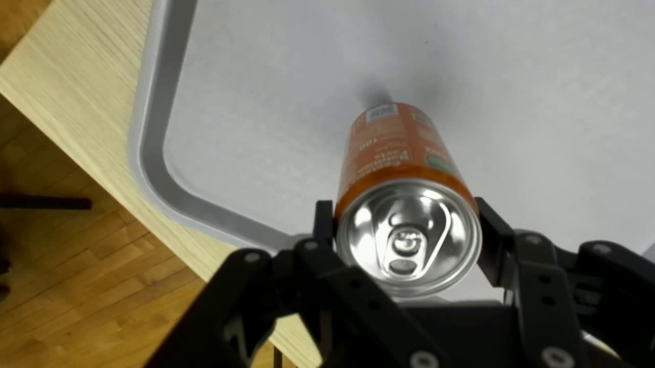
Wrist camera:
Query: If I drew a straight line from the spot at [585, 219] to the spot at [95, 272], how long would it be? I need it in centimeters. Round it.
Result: About 155 cm.
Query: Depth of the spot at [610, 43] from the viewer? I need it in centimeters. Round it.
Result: About 23 cm.
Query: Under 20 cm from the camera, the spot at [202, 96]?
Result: No.
